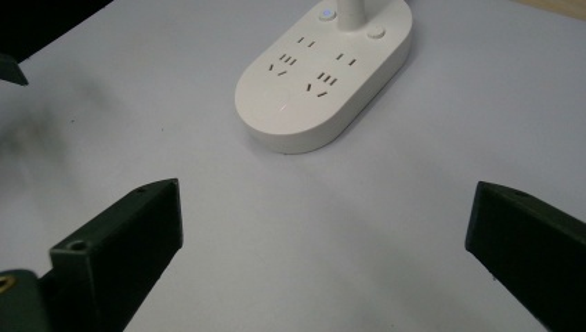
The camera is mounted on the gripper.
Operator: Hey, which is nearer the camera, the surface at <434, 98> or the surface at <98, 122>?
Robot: The surface at <434, 98>
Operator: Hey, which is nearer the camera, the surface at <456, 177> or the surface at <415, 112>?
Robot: The surface at <456, 177>
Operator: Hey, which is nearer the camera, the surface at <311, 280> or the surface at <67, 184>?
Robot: The surface at <311, 280>
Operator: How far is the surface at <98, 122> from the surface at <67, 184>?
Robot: Roughly 3.0 in
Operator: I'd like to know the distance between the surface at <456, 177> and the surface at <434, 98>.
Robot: Roughly 2.8 in
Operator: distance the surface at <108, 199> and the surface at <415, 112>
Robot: Roughly 11.0 in
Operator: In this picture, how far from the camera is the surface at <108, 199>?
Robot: Roughly 10.8 in
